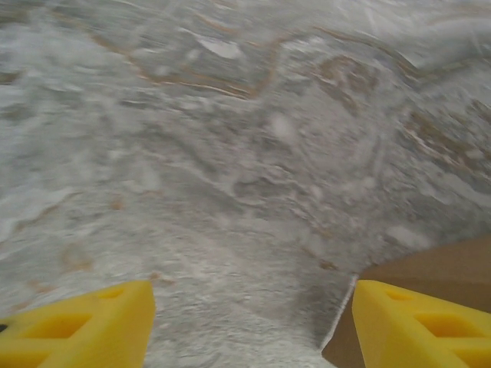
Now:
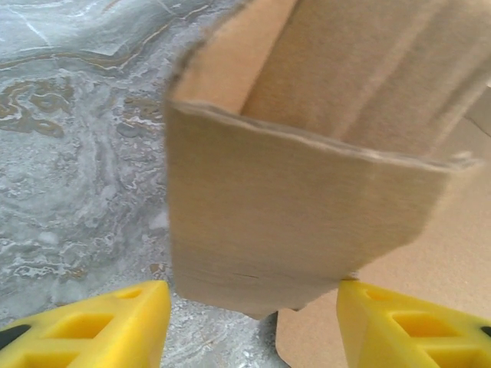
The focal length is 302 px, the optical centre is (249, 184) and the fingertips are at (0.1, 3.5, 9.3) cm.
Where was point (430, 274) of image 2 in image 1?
out of view
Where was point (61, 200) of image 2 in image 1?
[335, 168]
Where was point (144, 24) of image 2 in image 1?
[451, 51]
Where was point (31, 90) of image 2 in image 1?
[349, 67]
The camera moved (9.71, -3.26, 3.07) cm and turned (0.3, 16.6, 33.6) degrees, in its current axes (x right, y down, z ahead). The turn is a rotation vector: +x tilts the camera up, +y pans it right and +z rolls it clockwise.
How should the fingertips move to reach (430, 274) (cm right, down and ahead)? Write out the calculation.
Same point in image 1: out of view, so can't triangulate
Estimated depth ≈ 22.5 cm
Right of the camera = (x - centre x) · depth / focal length = (430 - 249) · 22.5 / 302 = 13.5 cm
Down from the camera = (y - centre y) · depth / focal length = (274 - 184) · 22.5 / 302 = 6.7 cm
From the fingertips = (right, down, depth) - fingertips = (13.5, 6.7, 22.5) - (0.1, 3.5, 9.3) = (13.4, 3.2, 13.2) cm
If I closed now, would that point be between the fingertips? no
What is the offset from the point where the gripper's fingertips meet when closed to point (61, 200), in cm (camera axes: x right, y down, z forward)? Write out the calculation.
Same point in image 1: (335, 168)
Lens distortion: small
Corrected for the turn = (335, 168) rotated by (-0.3, -16.6, -33.6) degrees = (228, 151)
Shift in x = 228 - 61 = 167 px
Pixels from centre = 228 - 249 = -21 px
Depth = (focal length · move right - pixels from centre · move ahead) / shift = (302 · 9.71 - (-21) · 3.07) / 167 = (2932.42 - (-64.47)) / 167 = 2996.89 / 167 = 17.9 cm
Right of the camera = (x - centre x) · depth / focal length = (61 - 249) · 17.9 / 302 = -11.1 cm
Down from the camera = (y - centre y) · depth / focal length = (200 - 184) · 17.9 / 302 = 0.9 cm
From the fingertips = (right, down, depth) - fingertips = (-11.1, 0.9, 17.9) - (0.1, 3.5, 9.3) = (-11.2, -2.6, 8.6) cm
If I closed now, would that point be between the fingertips? no
